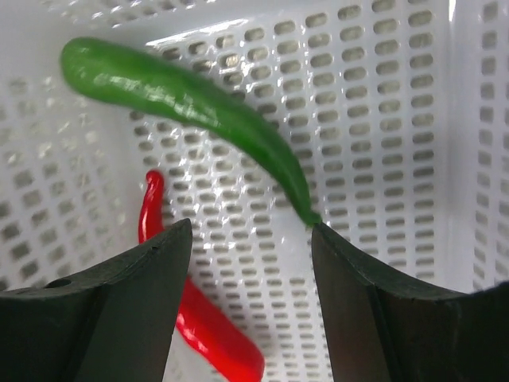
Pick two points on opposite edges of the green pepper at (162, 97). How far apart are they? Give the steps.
Physical span ≈ 13.8 cm
Edges: (68, 42), (306, 181)
Span in the image = √((306 − 68)² + (181 − 42)²) = 276 px
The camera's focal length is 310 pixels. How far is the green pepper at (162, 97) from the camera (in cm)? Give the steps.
Depth = focal length × physical span / span in the image = 310 × 13.8 / 276 = 15.5 cm
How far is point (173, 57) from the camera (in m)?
0.170
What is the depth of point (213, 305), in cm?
21.6
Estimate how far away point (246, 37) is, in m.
0.162
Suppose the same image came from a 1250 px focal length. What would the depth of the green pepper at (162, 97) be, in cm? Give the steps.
Depth = focal length × physical span / span in the image = 1250 × 13.8 / 276 = 62.5 cm
